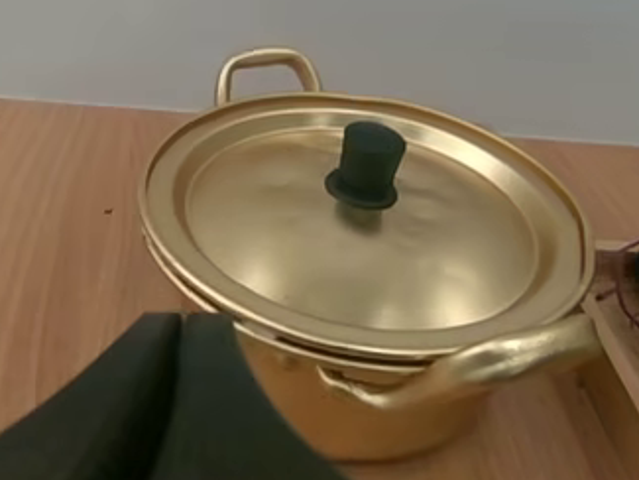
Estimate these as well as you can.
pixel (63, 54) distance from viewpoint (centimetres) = 45.4
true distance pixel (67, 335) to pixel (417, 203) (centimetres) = 15.3
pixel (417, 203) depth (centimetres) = 29.5
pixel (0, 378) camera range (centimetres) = 29.4
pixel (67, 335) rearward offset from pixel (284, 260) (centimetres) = 5.6
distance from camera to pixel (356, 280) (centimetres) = 25.6
